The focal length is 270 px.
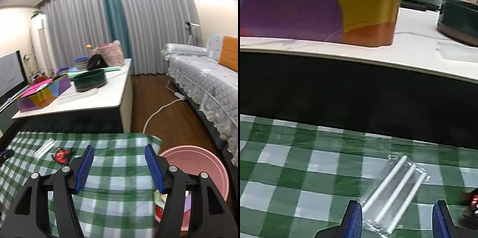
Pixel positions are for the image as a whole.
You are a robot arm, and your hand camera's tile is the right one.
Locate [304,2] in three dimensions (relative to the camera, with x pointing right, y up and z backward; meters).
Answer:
(-0.066, 0.133, -0.279)

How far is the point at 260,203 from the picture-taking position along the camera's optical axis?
22.9 cm

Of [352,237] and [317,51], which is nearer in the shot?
[352,237]

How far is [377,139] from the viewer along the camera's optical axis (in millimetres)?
314

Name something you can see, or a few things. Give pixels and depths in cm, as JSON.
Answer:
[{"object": "white low table", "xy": [355, 50], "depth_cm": 28.8}, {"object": "colourful box", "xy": [308, 9], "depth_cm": 28.3}]

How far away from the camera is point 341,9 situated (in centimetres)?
27.9

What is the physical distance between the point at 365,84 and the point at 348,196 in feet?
0.39

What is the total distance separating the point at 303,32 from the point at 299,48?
0.03 m

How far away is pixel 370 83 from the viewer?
0.29 m

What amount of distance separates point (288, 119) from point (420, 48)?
0.616 feet

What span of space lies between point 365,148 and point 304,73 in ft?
0.36

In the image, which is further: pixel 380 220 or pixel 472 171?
pixel 472 171

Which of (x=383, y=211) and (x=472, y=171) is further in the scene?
(x=472, y=171)

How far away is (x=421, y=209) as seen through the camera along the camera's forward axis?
0.787 ft

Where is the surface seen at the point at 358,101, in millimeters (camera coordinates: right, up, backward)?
(-1, 20, -299)

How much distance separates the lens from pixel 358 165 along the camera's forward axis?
0.931 ft

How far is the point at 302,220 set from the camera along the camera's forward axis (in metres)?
0.22

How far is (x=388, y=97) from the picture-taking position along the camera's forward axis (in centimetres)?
29.1
